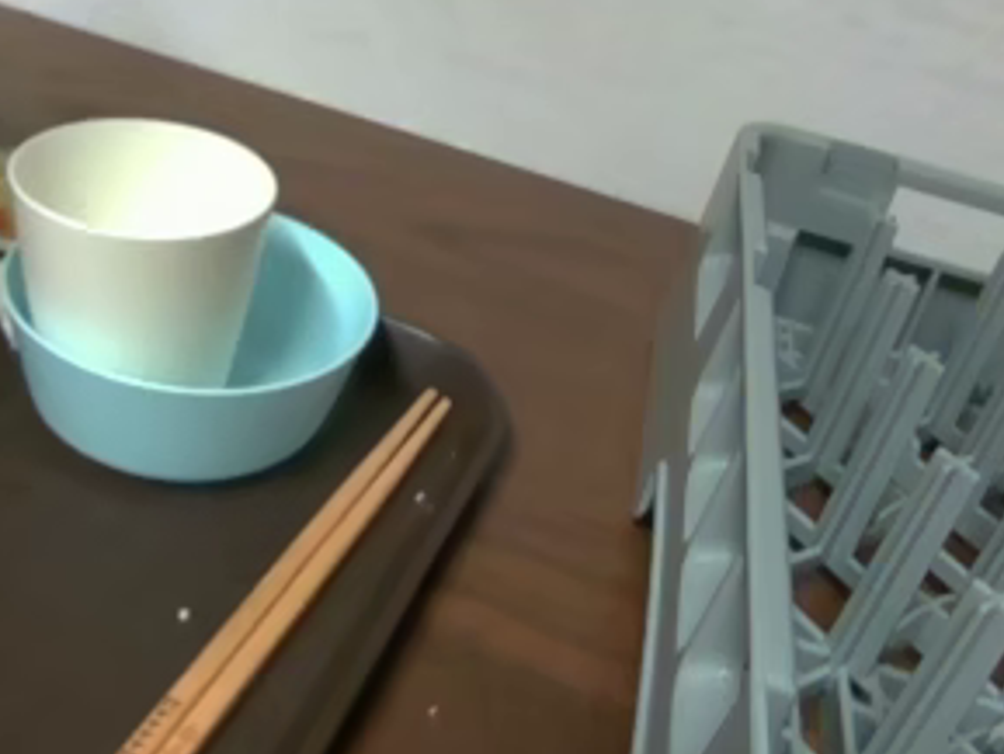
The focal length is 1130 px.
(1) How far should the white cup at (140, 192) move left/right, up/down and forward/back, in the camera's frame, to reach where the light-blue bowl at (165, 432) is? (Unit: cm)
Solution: right: 1.3, down: 7.2 and back: 1.9
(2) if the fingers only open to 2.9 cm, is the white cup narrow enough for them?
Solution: nope
